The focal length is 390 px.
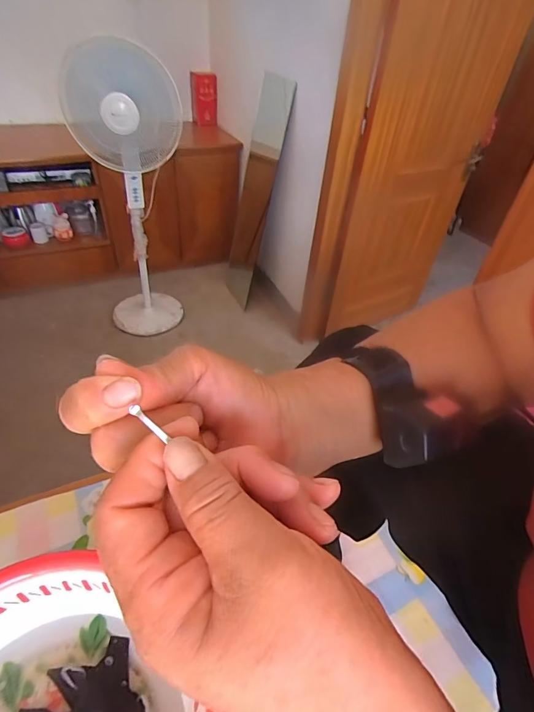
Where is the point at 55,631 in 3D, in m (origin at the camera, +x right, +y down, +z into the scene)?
(-0.291, 0.379, 0.531)

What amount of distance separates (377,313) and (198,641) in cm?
232.9

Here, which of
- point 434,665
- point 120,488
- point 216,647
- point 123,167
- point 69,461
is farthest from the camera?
point 69,461

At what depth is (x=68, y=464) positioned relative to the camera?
1658 mm

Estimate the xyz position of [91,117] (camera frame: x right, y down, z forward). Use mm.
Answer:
(-606, -824, 1334)

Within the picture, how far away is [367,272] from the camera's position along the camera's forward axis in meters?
2.10

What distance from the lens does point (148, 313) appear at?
2163 millimetres

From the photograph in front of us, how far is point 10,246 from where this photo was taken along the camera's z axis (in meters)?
1.96

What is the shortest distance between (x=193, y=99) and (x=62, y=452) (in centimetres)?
221.9

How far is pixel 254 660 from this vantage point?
0.10 metres

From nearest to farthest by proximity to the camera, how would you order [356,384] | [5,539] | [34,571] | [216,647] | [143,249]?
[216,647]
[356,384]
[34,571]
[5,539]
[143,249]

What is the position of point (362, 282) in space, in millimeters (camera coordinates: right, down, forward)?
(528, -406, 2135)

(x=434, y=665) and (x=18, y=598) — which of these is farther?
(x=434, y=665)

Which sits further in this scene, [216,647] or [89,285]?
[89,285]

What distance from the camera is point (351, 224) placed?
189.9cm

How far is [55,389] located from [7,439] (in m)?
0.32

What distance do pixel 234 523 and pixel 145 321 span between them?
214.5 centimetres

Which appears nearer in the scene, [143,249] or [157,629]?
[157,629]

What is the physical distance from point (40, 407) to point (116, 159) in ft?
3.62

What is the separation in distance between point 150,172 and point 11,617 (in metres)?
1.54

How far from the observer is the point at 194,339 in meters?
2.28

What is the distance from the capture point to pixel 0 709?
0.47m

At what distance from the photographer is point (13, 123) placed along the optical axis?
1947 mm
